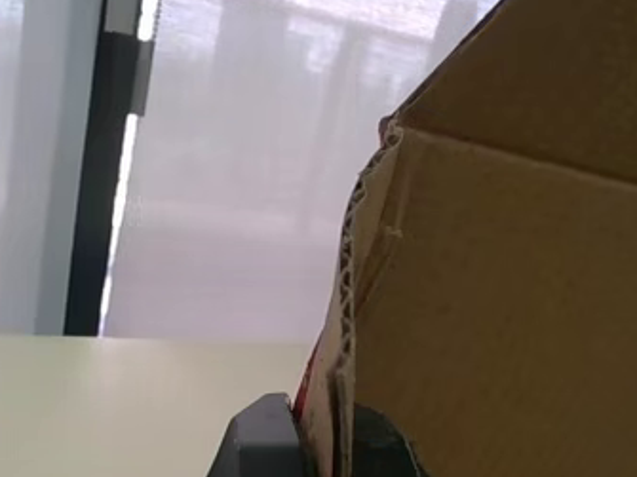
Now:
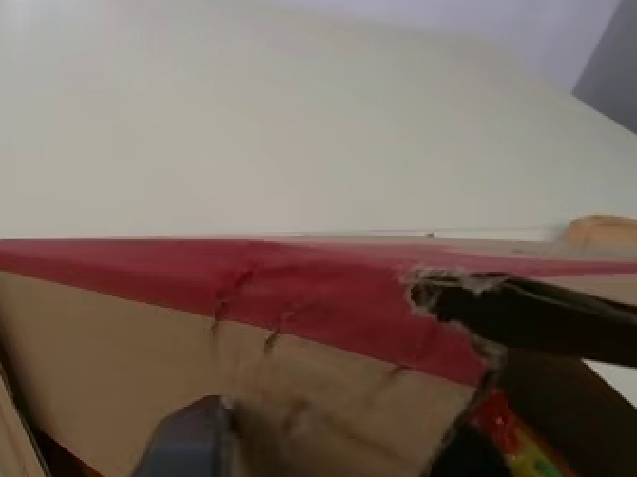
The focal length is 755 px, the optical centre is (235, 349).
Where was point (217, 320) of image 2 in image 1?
moved
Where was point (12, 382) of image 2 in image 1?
out of view
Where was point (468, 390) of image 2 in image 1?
on the gripper
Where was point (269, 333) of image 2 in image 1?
moved
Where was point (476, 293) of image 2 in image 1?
on the gripper
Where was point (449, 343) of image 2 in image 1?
on the gripper
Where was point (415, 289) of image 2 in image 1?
on the gripper
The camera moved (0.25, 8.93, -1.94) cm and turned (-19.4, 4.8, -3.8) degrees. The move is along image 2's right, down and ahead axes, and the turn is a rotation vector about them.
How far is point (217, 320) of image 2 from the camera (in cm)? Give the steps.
Match in image 1: it moved, so can't triangulate
Depth ≈ 9.9 cm
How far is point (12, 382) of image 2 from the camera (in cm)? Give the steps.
Match in image 1: out of view, so can't triangulate
Depth ≈ 18.6 cm
